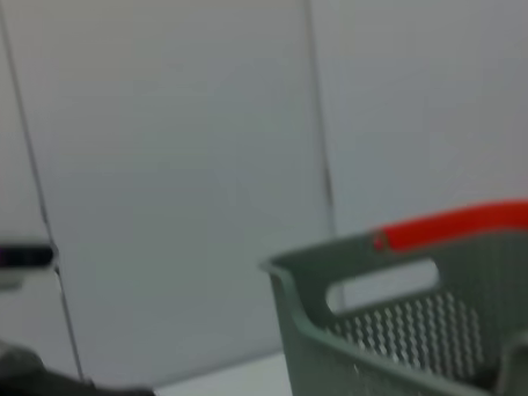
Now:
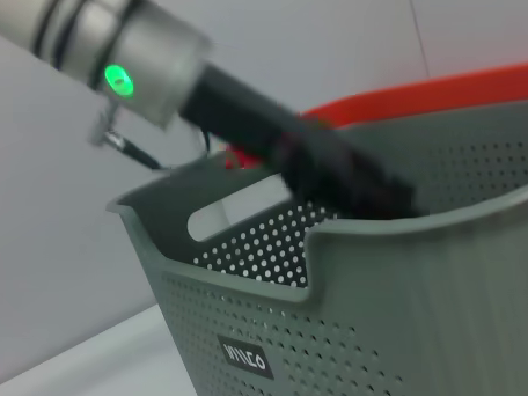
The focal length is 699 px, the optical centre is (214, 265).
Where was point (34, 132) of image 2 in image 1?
[180, 174]
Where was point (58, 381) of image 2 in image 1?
out of view
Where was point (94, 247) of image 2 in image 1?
[210, 292]
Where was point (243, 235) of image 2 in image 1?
[377, 314]
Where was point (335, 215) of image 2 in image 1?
[472, 313]
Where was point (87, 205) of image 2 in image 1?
[212, 251]
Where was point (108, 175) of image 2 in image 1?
[238, 226]
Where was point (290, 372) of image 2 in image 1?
out of view
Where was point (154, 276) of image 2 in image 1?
[295, 338]
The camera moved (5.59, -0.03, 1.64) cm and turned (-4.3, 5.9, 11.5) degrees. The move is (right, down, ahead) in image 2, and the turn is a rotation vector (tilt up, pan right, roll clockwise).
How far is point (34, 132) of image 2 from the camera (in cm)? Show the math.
Same point in image 1: (180, 174)
Lens distortion: small
Corrected for the turn = (180, 174) rotated by (4.3, -5.9, -11.5) degrees = (83, 135)
Parallax in x = 83 − 34 = 49 px
Pixels from centre = 83 − 214 = -131 px
Depth = (focal length × move right − pixels from centre × move ahead) ÷ parallax = (699 × 5.59 − (-131) × 1.64) ÷ 49 = (3907.41 − (-214.84)) ÷ 49 = 4122.25 ÷ 49 = 84.1 cm
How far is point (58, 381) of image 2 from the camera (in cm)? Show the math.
Same point in image 1: out of view, so can't triangulate
Estimated depth ≈ 78.9 cm
